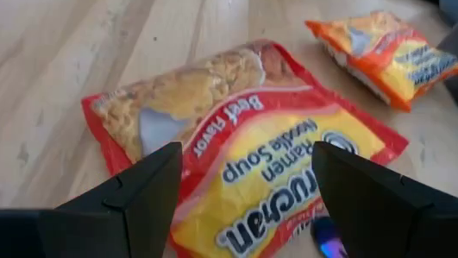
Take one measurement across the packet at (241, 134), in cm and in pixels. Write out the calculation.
Actual size ≈ 10.5 cm
Edge pixels: (188, 66), (309, 221)
Size in pixels = √((309 - 188)² + (221 - 66)²) = 197 px
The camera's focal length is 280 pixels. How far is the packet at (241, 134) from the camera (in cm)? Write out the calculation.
Depth = focal length × actual size / size in pixels = 280 × 10.5 / 197 = 14.9 cm
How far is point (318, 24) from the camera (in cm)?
26.5
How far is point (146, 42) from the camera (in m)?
0.223
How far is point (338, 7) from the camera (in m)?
0.371
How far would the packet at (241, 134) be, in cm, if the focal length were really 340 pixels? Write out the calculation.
Depth = focal length × actual size / size in pixels = 340 × 10.5 / 197 = 18.1 cm
